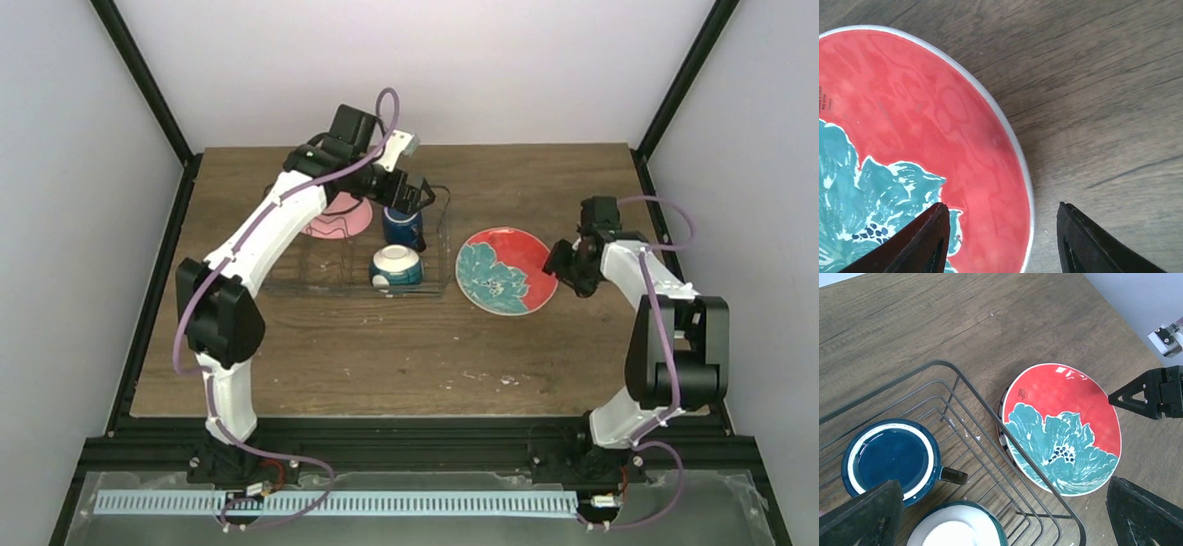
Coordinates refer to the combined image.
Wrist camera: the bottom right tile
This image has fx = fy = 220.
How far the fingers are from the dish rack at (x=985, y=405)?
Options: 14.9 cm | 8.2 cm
14.9 cm
